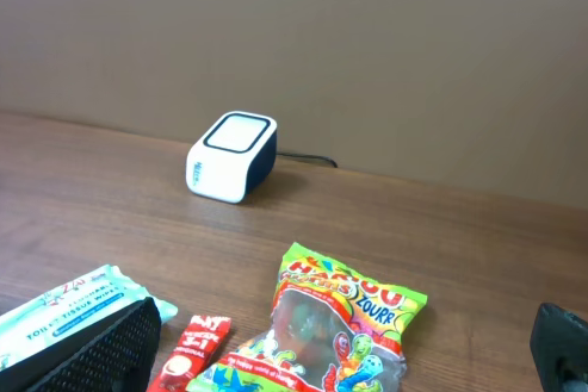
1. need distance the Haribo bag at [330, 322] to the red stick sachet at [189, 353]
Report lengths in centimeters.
The distance is about 10.6 cm.
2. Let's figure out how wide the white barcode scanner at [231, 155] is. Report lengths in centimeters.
I'd say 10.9 cm.
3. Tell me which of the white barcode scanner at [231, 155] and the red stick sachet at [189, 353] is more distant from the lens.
That would be the white barcode scanner.
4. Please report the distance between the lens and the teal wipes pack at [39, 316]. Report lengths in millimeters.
261 mm or so.
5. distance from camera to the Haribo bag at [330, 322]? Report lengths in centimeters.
Somewhere near 29.5 cm.
